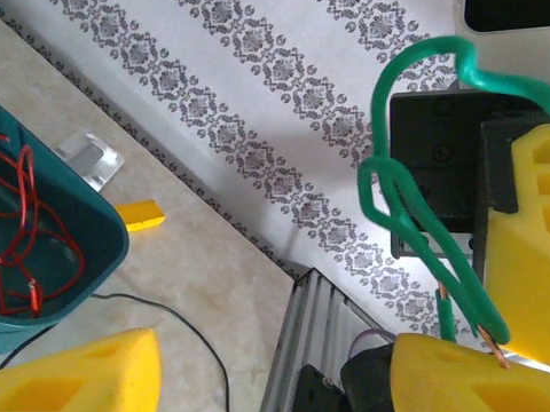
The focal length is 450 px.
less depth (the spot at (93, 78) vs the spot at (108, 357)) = The spot at (108, 357)
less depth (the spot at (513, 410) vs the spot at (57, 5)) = The spot at (513, 410)
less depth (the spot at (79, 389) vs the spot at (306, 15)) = The spot at (79, 389)
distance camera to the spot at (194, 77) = 66.8 cm
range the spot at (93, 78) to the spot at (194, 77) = 16.8 cm
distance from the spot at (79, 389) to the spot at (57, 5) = 74.3 cm
